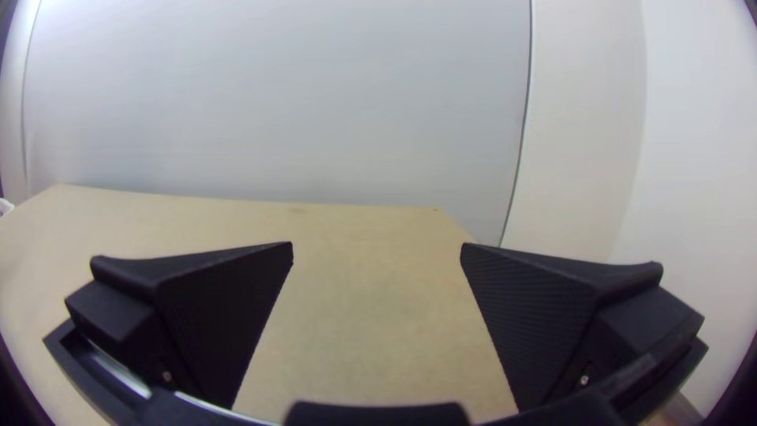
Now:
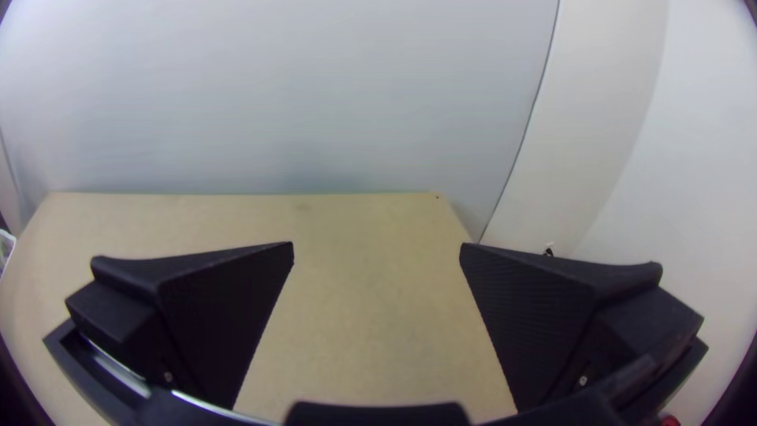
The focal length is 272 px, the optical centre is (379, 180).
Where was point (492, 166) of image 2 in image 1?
[493, 182]
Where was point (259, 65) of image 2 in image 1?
[266, 78]
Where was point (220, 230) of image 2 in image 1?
[214, 221]
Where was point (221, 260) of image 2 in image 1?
on the gripper
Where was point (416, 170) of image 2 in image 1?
[415, 186]
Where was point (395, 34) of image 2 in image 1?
[383, 52]
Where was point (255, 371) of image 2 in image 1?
hidden
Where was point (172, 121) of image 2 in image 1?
[185, 127]
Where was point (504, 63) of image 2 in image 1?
[486, 76]
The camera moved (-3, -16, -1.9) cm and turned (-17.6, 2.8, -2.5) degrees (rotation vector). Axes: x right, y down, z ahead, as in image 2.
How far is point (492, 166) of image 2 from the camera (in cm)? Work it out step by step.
Same point in image 1: (493, 182)
Lens distortion: too large to triangulate
Depth by eye: about 72.2 cm
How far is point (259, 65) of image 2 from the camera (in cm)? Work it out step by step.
Same point in image 1: (266, 78)
Lens distortion: too large to triangulate
Depth by eye: about 43.2 cm
